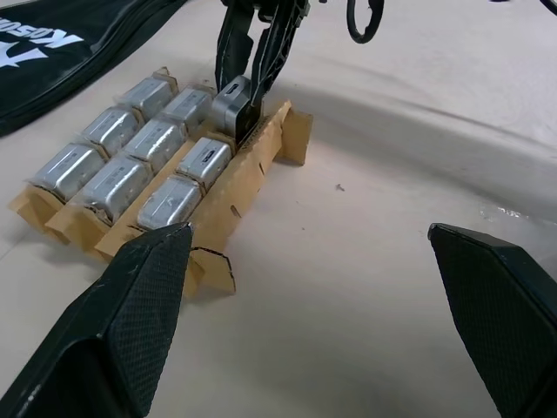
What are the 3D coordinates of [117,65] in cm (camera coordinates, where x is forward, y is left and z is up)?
(40.4, 19.0, 17.2)

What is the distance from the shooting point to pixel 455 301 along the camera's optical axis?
0.087 meters

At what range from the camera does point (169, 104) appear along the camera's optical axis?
0.278 m

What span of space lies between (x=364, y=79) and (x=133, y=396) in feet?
1.230

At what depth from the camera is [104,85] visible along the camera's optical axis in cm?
38.1

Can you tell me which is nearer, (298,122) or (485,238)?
(485,238)

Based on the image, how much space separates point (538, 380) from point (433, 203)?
22.6 cm

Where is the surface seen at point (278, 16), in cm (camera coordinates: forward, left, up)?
(22.1, -0.1, 12.6)

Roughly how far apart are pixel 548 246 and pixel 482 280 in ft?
0.743

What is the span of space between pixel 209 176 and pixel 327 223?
9.4 cm

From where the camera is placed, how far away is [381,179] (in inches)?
11.25

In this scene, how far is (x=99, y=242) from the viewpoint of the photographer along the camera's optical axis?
0.216m

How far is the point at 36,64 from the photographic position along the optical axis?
0.354 metres

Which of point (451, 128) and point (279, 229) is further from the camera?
point (451, 128)

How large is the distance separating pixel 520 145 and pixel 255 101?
9.60 inches

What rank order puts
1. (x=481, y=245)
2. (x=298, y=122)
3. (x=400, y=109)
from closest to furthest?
(x=481, y=245)
(x=298, y=122)
(x=400, y=109)

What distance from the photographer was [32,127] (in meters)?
0.337

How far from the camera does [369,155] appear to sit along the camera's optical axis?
0.994 ft

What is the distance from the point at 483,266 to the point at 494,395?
2.7 cm

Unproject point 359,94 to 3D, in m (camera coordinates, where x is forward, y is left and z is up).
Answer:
(0.356, -0.084, 0.121)

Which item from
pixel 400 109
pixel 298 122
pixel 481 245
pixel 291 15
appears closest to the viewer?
pixel 481 245

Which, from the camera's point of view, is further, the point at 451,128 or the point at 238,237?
the point at 451,128

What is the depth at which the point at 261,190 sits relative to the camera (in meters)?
0.283
